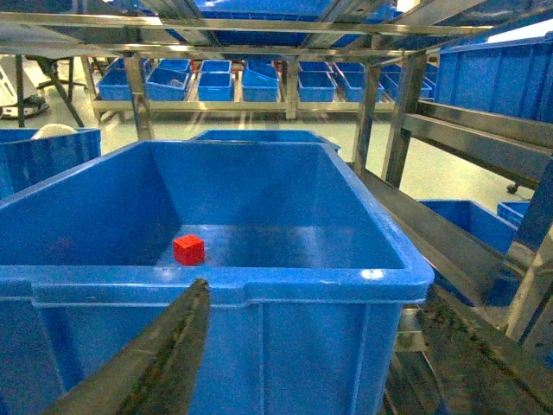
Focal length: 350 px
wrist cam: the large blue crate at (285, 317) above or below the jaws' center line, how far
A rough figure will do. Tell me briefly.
Roughly 95 mm down.
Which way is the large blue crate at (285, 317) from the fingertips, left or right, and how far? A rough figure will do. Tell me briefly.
It comes to 9 mm to the left.
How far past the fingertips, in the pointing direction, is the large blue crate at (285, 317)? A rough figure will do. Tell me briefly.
Estimated 80 mm.
